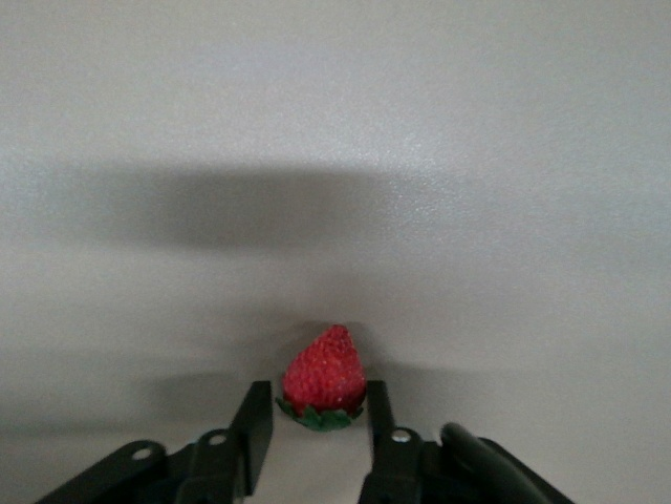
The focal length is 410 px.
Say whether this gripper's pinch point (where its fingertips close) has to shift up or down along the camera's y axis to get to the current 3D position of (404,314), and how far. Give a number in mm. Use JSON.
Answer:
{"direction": "up", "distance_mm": 35}

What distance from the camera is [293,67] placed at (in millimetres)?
147

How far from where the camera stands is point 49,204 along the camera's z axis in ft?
0.495

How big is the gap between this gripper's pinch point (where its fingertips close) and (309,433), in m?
0.016

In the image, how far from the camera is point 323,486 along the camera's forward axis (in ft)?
0.568

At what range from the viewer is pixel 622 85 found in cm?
15.4

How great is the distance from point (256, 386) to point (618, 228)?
15.7cm

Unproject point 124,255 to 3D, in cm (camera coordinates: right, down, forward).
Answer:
(-8.2, 0.1, 15.5)

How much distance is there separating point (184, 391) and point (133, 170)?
0.089 m

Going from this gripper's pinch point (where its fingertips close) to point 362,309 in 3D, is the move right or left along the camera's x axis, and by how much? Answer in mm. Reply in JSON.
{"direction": "right", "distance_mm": 20}

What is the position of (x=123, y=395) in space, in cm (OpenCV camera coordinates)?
(-8.7, 5.7, 16.3)

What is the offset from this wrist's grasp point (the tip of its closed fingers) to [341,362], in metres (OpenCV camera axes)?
(0.012, -0.021, -0.018)

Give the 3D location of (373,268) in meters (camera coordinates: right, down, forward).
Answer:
(0.014, 0.006, 0.160)

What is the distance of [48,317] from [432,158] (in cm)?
16.1

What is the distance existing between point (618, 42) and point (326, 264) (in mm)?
138

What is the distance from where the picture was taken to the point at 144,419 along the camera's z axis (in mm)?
165

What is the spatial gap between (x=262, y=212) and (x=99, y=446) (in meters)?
0.118

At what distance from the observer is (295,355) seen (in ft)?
0.537

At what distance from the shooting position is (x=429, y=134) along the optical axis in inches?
6.04

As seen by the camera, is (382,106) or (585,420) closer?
(382,106)

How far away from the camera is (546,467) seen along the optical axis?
177 millimetres

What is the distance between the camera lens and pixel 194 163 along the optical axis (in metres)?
0.151

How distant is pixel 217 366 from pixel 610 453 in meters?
0.175

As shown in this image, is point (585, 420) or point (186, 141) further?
point (585, 420)
